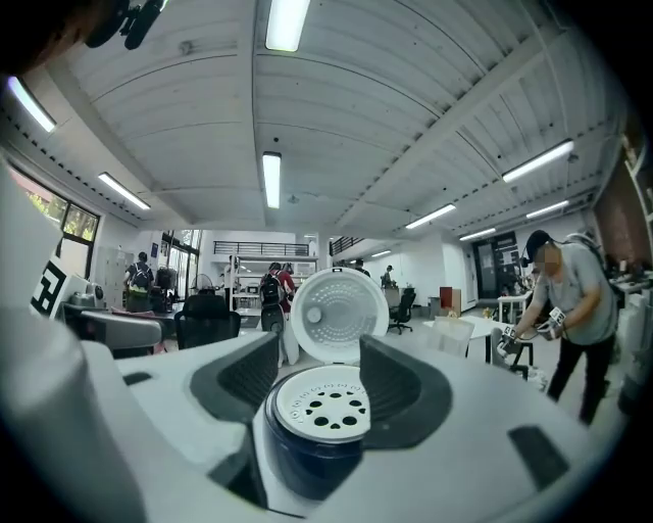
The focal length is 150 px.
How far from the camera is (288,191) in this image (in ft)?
8.52

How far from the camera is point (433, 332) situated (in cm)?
115.0

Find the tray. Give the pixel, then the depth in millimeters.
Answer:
[324, 402], 260 millimeters

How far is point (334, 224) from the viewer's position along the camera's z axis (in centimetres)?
413.8

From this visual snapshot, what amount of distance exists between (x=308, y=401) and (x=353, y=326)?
215 millimetres

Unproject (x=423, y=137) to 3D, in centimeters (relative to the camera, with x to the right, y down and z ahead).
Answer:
(126.3, -148.0, 132.3)

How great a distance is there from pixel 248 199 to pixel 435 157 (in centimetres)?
318.9

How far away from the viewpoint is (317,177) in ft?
7.41

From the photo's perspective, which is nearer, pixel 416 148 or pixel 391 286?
pixel 416 148

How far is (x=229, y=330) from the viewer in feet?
3.35

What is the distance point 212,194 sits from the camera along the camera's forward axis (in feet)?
7.73

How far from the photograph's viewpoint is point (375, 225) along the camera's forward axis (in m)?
4.11

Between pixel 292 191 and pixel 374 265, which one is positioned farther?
pixel 374 265

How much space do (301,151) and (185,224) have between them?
10.959ft

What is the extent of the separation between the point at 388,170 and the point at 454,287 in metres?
4.34

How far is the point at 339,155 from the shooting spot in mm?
1822

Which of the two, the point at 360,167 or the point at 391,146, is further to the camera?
the point at 360,167

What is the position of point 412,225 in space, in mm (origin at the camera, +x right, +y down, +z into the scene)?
(2095, -802, 3048)
